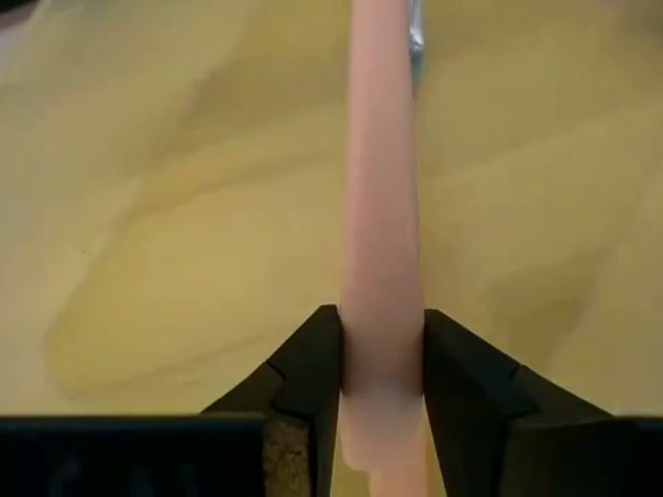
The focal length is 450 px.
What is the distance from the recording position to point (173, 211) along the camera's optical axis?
6.90 inches

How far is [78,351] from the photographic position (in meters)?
0.172

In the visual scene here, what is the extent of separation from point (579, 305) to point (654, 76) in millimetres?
88

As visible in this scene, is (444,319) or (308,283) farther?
(308,283)

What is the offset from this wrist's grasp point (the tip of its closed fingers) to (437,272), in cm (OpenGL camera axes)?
(2.5, 1.1, -4.6)

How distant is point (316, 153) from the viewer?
0.563 ft

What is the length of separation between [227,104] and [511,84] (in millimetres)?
109

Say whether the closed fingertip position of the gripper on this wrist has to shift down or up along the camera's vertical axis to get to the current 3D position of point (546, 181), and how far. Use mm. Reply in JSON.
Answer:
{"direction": "up", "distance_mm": 43}

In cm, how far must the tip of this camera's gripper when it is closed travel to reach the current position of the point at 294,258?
6.5

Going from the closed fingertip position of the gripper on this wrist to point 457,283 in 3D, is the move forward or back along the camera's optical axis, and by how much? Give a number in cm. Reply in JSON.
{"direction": "forward", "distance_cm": 4.6}

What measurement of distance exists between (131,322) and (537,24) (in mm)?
191

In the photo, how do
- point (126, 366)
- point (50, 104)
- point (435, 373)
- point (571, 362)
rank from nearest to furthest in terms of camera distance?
1. point (435, 373)
2. point (571, 362)
3. point (126, 366)
4. point (50, 104)

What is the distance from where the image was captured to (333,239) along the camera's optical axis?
6.53 inches

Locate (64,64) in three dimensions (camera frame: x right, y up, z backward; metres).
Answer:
(-0.116, 0.080, -0.194)

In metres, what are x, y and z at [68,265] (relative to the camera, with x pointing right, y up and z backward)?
(-0.105, -0.007, -0.179)

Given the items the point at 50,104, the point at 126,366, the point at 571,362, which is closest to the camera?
the point at 571,362

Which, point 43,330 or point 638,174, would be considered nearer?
point 638,174

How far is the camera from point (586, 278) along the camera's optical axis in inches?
5.89

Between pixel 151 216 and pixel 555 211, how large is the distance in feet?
0.497

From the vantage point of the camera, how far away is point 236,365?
0.535 ft

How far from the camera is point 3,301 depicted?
7.09 inches

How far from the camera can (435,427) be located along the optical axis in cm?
8.9

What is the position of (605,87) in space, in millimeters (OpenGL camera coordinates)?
(100, 58, -160)

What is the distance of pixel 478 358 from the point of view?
77 mm

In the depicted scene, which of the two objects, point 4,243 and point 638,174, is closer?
point 638,174

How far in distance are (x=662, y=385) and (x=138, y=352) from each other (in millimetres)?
181

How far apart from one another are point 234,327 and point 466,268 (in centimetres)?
8.6
